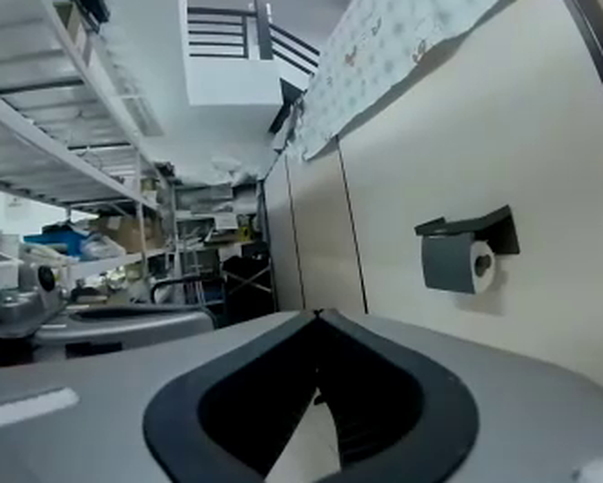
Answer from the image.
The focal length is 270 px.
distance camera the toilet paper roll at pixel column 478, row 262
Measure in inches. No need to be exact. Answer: Depth: 18in.
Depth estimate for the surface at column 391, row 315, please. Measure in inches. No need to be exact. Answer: It's roughly 36in from the lens.
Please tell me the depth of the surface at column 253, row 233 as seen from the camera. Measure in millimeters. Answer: Around 3777mm.
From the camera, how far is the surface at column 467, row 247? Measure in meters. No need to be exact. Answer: Around 0.43m.
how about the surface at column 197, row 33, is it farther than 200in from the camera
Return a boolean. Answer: False
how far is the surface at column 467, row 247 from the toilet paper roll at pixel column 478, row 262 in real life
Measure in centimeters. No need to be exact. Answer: Just about 6cm.
